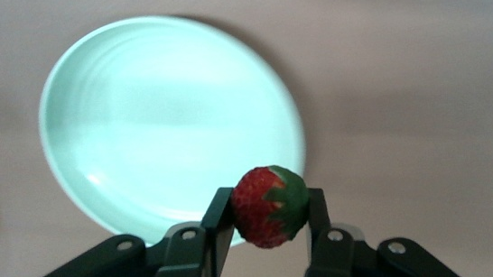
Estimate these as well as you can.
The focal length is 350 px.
With the gripper opened to 4.4 centimetres, will the red strawberry at (269, 207) fit between the fingers?
(A) Yes (B) No
-> (A) Yes
Say which is more distant from the camera: the red strawberry at (269, 207) or the pale mint-green plate at (172, 122).
(A) the red strawberry (B) the pale mint-green plate
-> (B) the pale mint-green plate
How far is the pale mint-green plate at (172, 122) from the red strawberry at (269, 207)?
(A) 17.0 centimetres (B) 11.4 centimetres
-> (A) 17.0 centimetres
